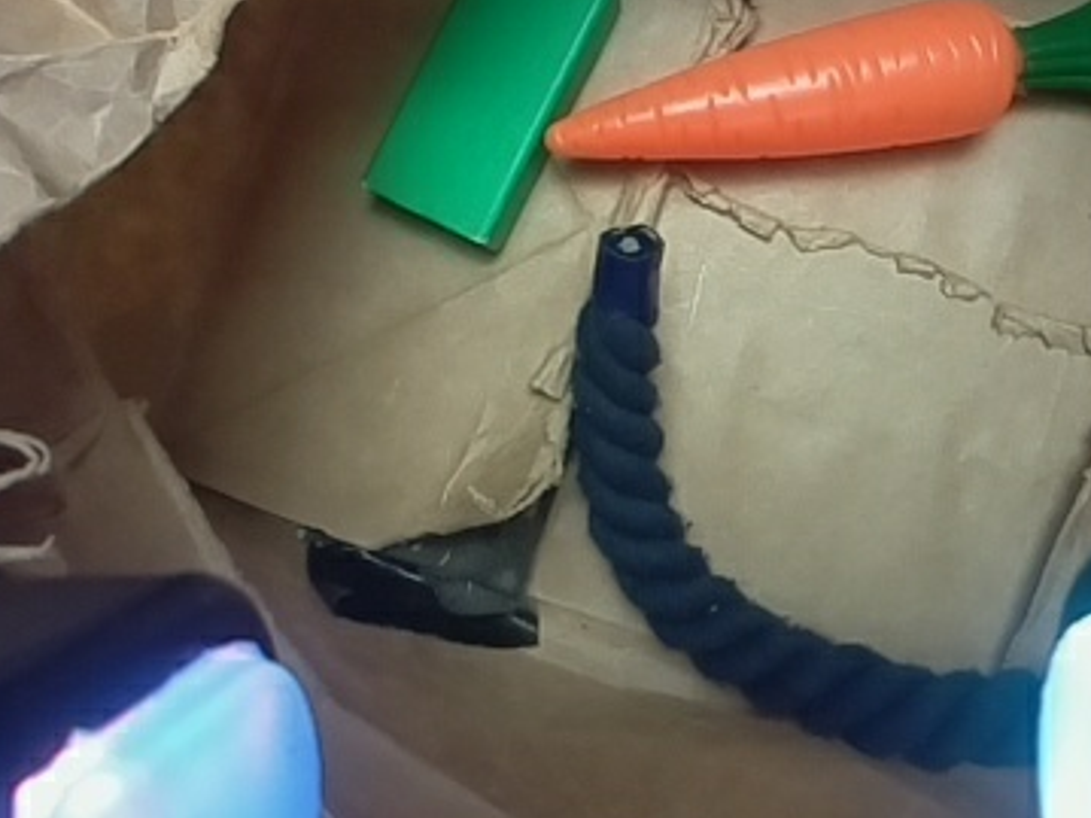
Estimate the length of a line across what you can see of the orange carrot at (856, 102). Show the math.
Real size ≈ 2.7 cm
Endpoints: (838, 21), (868, 152)
Apparent size = √((868 − 838)² + (152 − 21)²) = 134 px
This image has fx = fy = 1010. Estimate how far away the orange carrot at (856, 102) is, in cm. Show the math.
Depth = focal length × real size / apparent size = 1010 × 2.7 / 134 = 20.4 cm
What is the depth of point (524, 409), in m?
0.211
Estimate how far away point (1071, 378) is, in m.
0.213
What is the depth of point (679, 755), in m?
0.178
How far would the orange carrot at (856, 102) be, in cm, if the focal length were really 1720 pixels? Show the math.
Depth = focal length × real size / apparent size = 1720 × 2.7 / 134 = 34.7 cm
